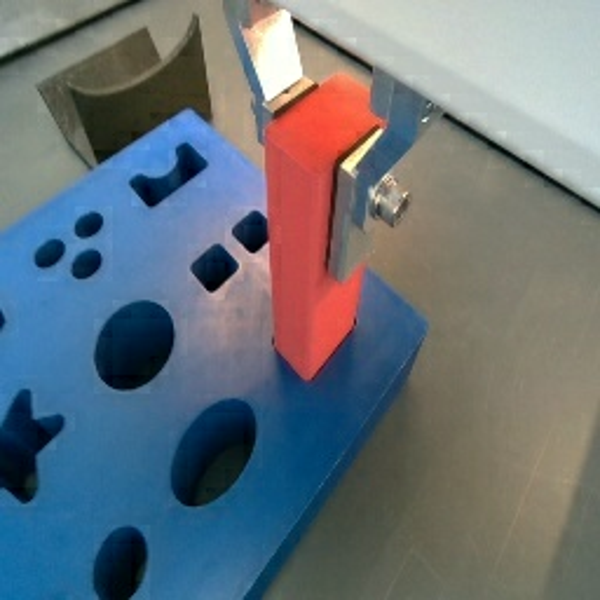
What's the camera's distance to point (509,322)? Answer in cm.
26.5
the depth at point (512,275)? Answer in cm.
28.4
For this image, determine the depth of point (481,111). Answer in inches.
2.7
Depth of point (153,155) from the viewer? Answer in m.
0.271
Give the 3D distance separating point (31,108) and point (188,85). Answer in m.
0.182
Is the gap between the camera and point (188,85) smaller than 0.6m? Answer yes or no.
yes
